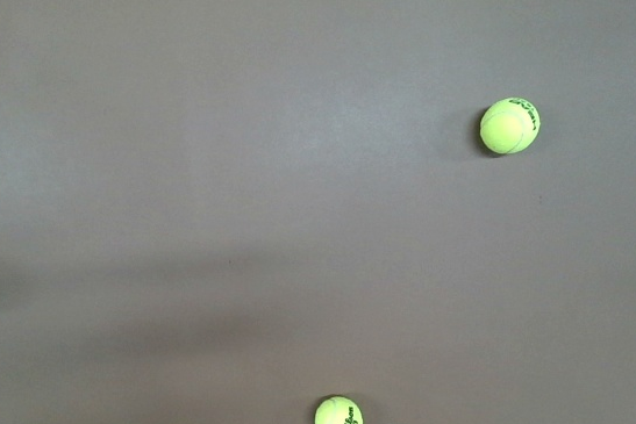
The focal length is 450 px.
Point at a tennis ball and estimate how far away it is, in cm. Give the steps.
Location: (511, 123)
Opposite edges: (510, 98), (510, 152)
Apparent size = 152 - 98 = 54 px
True size ≈ 6.5 cm
Depth = focal length · true size / apparent size = 450 · 6.5 / 54 = 54.2 cm
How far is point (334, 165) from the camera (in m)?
0.605
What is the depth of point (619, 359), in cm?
65.0
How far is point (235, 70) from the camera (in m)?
0.583
